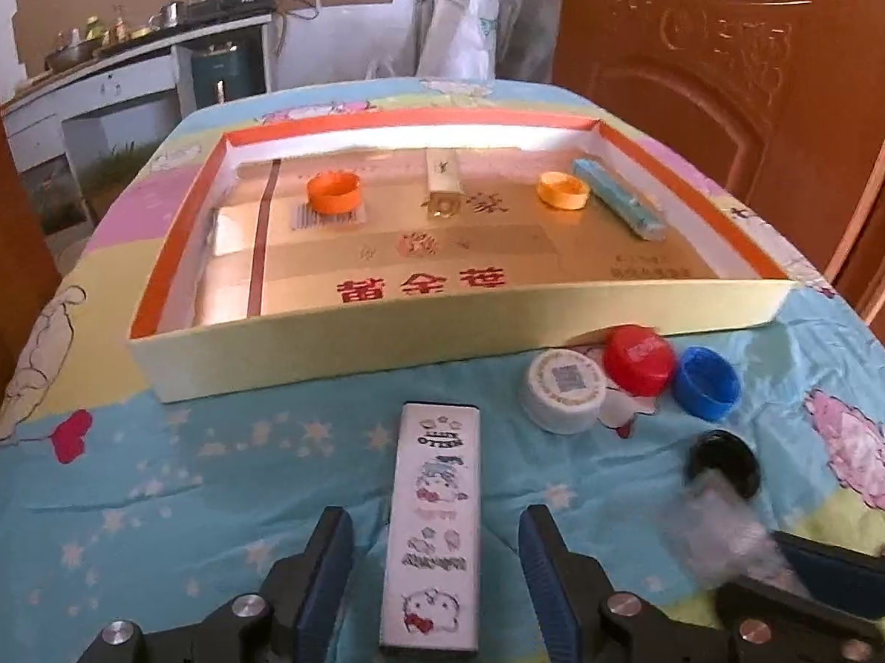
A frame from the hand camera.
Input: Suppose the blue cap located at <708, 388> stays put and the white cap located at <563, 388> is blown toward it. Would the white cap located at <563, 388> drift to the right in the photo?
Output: Yes.
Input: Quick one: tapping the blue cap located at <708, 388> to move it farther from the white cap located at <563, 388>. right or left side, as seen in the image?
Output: Left.
